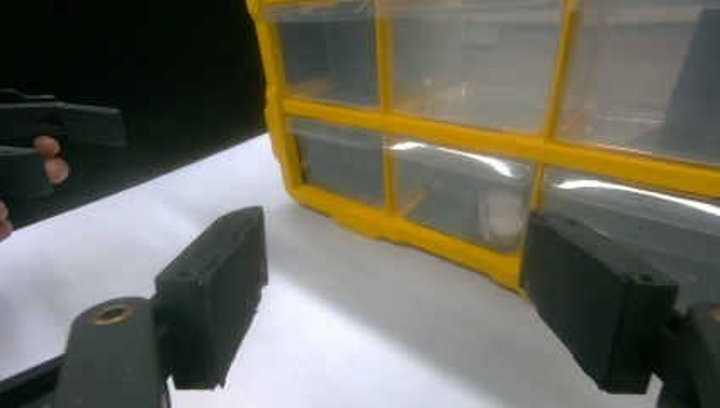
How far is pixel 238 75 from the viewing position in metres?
0.57

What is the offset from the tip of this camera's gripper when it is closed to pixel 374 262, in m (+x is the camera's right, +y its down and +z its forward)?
(0.004, 0.045, 0.212)

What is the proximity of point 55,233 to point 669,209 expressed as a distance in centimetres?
54.2

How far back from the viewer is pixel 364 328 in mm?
264

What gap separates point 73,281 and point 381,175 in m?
0.30

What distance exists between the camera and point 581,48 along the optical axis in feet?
0.63

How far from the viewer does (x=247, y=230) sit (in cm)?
8.3

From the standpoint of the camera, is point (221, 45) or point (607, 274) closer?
point (607, 274)

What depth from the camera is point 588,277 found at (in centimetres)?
7.5

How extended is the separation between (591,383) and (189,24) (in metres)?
0.58

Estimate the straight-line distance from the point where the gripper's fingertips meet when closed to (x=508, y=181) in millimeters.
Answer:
158

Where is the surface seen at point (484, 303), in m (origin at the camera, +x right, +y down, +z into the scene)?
(0.093, 0.074, 0.274)

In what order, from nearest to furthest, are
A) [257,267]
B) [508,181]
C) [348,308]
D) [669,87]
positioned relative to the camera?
[257,267] → [669,87] → [508,181] → [348,308]

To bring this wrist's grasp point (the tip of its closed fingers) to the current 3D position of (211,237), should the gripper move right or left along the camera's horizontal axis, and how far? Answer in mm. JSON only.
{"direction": "left", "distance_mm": 41}

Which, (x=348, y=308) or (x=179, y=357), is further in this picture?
(x=348, y=308)

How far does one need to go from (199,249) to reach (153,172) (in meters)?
0.51

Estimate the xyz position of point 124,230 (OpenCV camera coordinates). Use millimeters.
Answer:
(-257, 29, 402)

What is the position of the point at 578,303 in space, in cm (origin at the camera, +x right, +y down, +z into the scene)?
(4.7, 2.1, 7.8)

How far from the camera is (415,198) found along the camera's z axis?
0.32 meters

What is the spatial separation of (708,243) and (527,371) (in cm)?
11.9

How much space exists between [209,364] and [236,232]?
0.089ft

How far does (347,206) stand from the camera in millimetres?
363

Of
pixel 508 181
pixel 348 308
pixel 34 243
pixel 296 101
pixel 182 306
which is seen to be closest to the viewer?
pixel 182 306

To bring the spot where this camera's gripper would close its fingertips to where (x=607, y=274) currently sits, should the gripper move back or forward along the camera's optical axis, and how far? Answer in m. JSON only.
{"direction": "back", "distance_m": 0.043}

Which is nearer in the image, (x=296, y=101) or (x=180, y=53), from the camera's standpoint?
(x=296, y=101)

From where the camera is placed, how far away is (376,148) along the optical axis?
302 millimetres

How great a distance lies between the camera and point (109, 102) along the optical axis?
1.489ft
